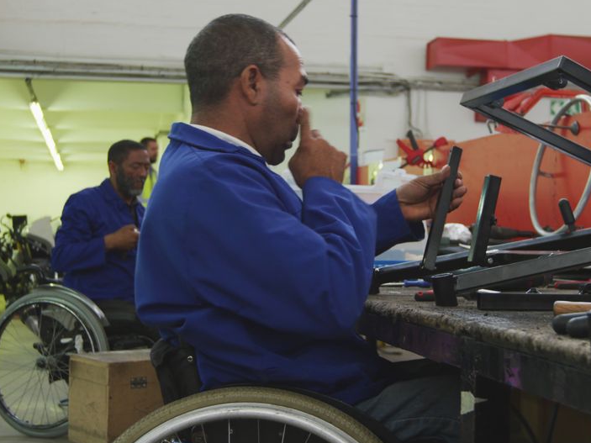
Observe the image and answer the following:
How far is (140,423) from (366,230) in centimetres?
46

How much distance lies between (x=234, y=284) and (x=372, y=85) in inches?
265

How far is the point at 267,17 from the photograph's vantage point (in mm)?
7566

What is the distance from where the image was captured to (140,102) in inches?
371

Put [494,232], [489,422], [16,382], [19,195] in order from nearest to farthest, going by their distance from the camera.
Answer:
[489,422] < [494,232] < [16,382] < [19,195]

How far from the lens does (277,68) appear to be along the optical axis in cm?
133

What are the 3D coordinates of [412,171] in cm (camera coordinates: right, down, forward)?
(87, -37, 574)

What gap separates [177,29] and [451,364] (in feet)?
22.4

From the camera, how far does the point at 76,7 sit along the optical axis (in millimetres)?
7295

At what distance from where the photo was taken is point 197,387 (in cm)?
121

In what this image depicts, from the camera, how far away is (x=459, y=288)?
4.19 ft

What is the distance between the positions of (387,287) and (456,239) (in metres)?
1.42

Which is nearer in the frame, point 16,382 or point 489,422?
point 489,422

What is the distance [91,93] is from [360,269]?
8586mm

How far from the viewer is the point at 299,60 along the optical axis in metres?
1.38

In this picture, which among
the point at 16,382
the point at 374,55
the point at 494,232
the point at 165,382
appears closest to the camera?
the point at 165,382

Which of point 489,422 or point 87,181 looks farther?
point 87,181

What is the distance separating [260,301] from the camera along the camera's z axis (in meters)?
1.08

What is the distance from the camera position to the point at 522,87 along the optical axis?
4.03 ft

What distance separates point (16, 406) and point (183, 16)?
4.64 m

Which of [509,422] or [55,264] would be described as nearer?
[509,422]

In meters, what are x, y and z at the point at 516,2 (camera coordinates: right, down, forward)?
(2.26, -2.25, 7.90)

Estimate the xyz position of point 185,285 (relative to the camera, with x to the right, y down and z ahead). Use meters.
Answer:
(-0.16, 0.09, 1.14)
